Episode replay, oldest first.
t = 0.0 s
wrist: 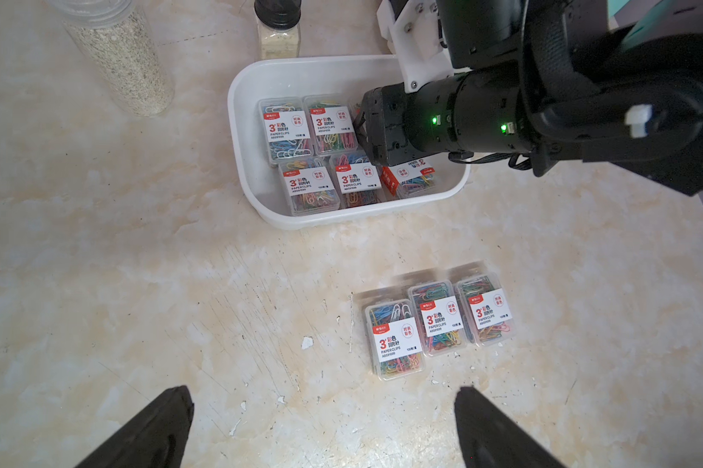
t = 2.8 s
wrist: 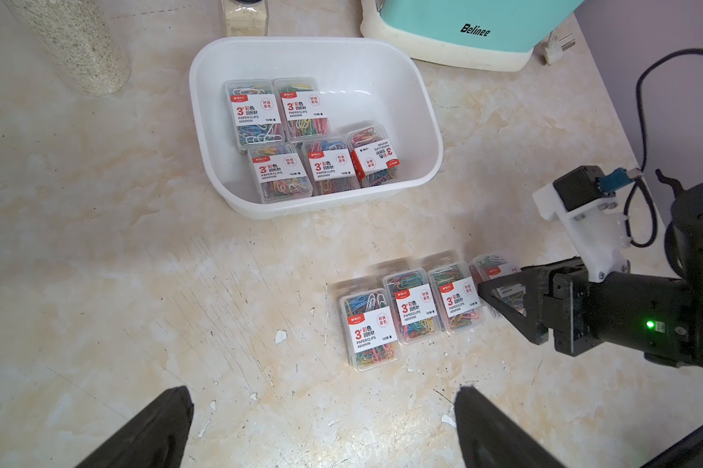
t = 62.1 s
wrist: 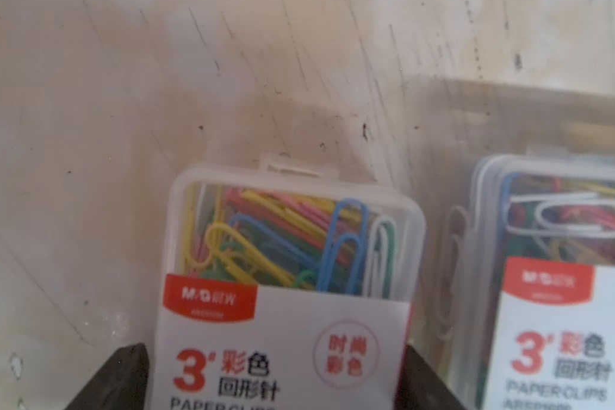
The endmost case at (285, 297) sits 3 cm from the gripper's fingertips.
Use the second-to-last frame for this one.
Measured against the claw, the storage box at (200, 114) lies left.
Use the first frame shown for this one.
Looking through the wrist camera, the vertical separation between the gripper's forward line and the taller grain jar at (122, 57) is 11 cm up.
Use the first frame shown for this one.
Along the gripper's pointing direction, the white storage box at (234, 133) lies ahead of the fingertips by 21 cm.
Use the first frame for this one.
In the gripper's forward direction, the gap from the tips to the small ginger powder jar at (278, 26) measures 25 cm.
